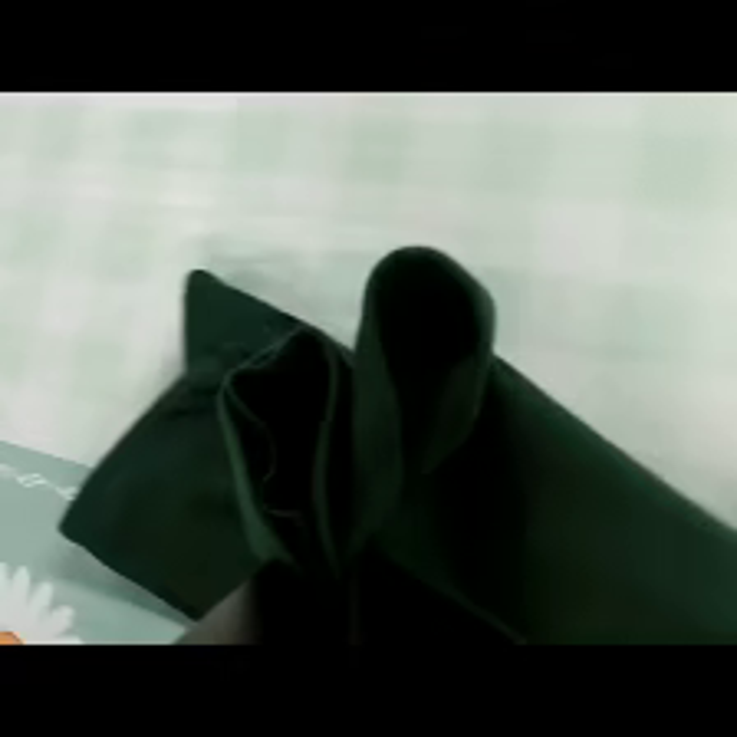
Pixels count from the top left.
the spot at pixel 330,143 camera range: 41.9 cm.
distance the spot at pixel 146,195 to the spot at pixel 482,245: 20.6 cm.
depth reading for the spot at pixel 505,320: 37.0 cm.
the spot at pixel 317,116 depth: 42.4 cm.
